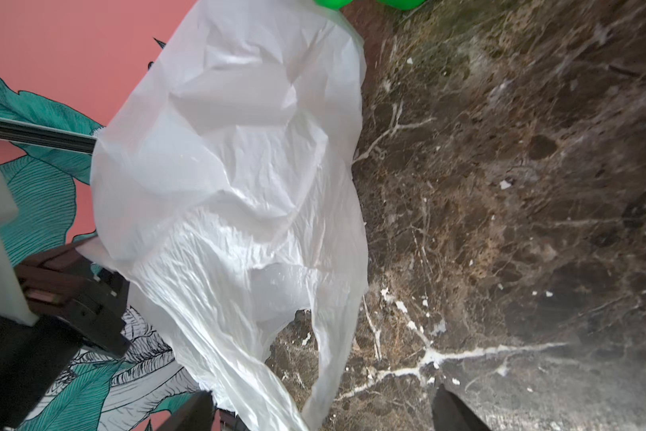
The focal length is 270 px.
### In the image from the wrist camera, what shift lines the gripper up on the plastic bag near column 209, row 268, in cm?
left: 7.1; up: 0.1

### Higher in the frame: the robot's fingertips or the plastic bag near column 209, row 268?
the plastic bag near column 209, row 268

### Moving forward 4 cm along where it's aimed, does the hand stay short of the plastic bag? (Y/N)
Y

